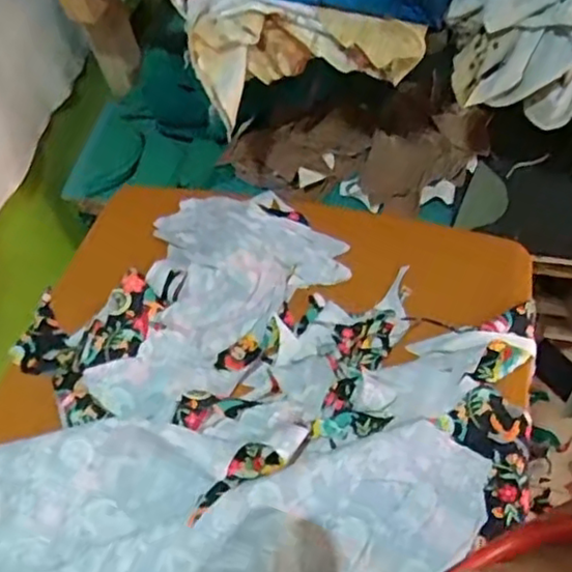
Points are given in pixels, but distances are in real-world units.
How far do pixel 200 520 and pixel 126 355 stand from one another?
171 millimetres

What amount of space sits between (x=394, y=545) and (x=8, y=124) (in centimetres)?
70.9

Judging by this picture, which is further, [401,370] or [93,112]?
[93,112]

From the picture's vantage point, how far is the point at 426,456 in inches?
22.19

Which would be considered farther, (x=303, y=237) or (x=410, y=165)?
(x=410, y=165)

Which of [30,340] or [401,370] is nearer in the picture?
[401,370]

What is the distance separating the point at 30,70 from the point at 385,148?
0.47 m

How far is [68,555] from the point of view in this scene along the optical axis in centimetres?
56.5

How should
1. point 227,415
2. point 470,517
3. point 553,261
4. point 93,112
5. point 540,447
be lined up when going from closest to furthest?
point 470,517 < point 227,415 < point 553,261 < point 93,112 < point 540,447

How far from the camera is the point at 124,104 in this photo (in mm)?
974

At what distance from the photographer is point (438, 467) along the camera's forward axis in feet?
1.84

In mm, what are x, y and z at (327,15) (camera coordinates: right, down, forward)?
(40, -248, 634)

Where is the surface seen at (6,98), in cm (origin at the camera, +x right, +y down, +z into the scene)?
(-34.6, -23.3, 89.9)

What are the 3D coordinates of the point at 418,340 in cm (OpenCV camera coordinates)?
(12.6, 5.2, 64.1)

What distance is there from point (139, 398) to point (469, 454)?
297 millimetres

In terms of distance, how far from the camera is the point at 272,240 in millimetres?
709

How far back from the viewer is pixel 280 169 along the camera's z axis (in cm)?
87.7

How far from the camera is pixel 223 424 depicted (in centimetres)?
59.7

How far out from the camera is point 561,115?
65.7cm

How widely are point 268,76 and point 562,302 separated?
0.55 meters

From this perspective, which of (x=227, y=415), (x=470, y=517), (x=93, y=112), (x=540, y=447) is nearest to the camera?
(x=470, y=517)

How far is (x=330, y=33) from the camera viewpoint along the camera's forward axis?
2.097ft
